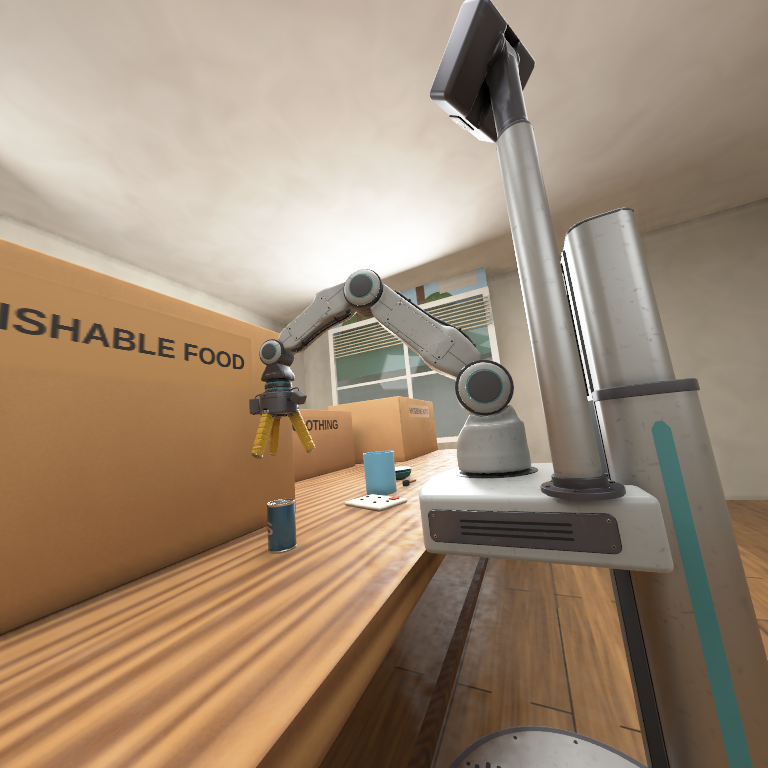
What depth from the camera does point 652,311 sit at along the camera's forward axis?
40.9 cm

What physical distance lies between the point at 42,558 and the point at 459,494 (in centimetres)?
65.2

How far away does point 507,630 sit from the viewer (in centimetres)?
142.7

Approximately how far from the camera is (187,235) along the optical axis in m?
2.853

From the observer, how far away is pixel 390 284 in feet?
13.697

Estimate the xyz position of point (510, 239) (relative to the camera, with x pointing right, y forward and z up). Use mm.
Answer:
(1435, 3396, 1640)

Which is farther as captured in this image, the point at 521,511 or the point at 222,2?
the point at 222,2

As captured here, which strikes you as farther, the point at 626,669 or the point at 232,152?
the point at 232,152

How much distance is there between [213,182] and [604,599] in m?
3.743

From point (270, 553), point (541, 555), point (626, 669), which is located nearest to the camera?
point (541, 555)

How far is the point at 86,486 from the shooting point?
526 millimetres

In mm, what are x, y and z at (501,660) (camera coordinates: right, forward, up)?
(491, 1252, -1156)

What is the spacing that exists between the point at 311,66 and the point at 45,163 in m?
1.966

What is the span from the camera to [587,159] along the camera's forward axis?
2.421 metres

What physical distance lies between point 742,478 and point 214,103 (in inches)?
211.83

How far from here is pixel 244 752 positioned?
0.763 feet

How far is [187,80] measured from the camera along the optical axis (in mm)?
1658

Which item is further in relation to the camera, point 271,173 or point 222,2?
point 271,173

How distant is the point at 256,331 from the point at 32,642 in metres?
0.736

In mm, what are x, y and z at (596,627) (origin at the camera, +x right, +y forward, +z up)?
(988, 1391, -1132)

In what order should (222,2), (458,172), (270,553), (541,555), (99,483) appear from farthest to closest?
(458,172) → (222,2) → (270,553) → (99,483) → (541,555)

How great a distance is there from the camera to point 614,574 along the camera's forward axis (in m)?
0.522

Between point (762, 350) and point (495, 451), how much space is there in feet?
14.377
